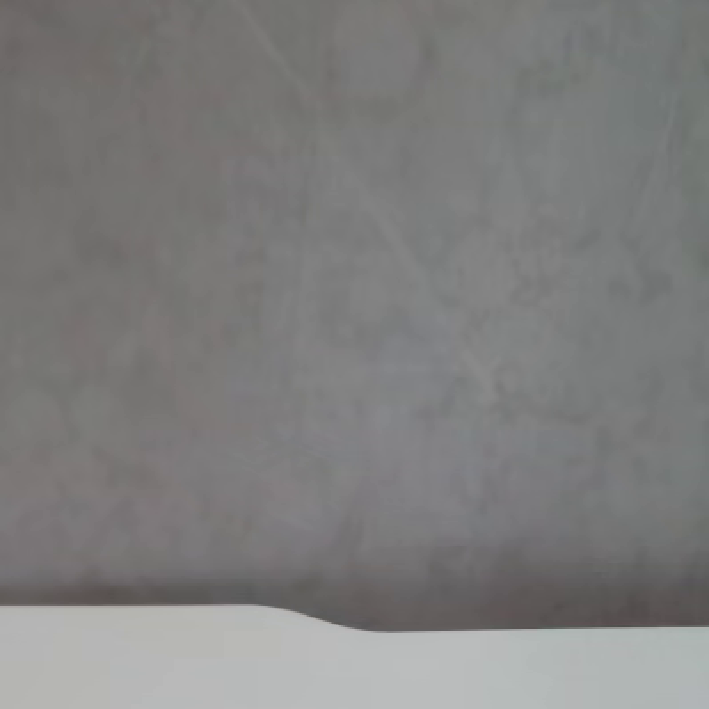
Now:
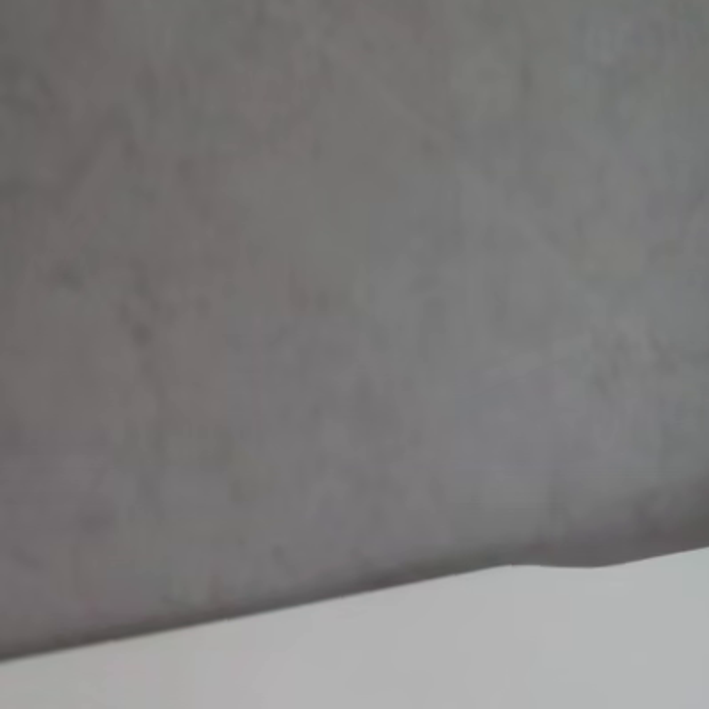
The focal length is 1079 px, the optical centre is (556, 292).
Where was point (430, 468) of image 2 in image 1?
[203, 472]
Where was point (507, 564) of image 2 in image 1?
[268, 594]
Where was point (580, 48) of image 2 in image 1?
[498, 40]
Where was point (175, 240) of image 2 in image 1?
out of view
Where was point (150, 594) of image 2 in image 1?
out of view
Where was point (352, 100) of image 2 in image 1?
[210, 27]
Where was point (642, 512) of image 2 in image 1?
[437, 566]
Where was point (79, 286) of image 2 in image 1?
out of view
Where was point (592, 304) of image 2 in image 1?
[440, 330]
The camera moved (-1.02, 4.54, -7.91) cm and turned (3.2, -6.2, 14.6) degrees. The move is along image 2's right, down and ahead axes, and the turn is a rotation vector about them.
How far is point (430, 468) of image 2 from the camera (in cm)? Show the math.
In image 1: (203, 472)
Lens distortion: small
With the camera's turn undone = (203, 472) rotated by (-3.2, 6.2, -14.6) degrees = (386, 596)
Shift in y = 596 - 468 = 128 px
Pixels from centre = 596 - 292 = 304 px
Depth = (focal length × move down - pixels from centre × move ahead) / shift = (1079 × 4.54 - 304 × (-7.91)) / 128 = (4898.66 - (-2404.64)) / 128 = 7303.3 / 128 = 57.1 cm
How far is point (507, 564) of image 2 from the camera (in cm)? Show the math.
In image 1: (268, 594)
Lens distortion: small
With the camera's turn undone = (268, 594) rotated by (-3.2, 6.2, -14.6) degrees = (477, 702)
Shift in y = 702 - 564 = 138 px
Pixels from centre = 702 - 292 = 410 px
Depth = (focal length × move down - pixels from centre × move ahead) / shift = (1079 × 4.54 - 410 × (-7.91)) / 138 = (4898.66 - (-3243.1)) / 138 = 8141.76 / 138 = 59.0 cm
